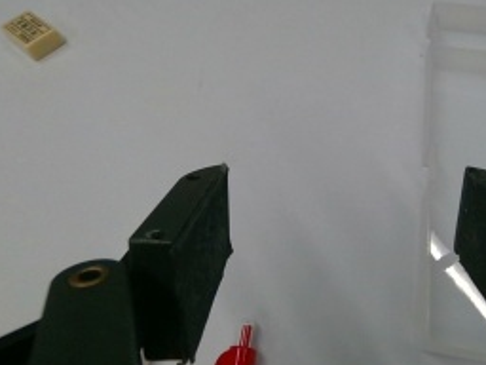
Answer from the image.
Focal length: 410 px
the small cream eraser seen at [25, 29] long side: 36 mm
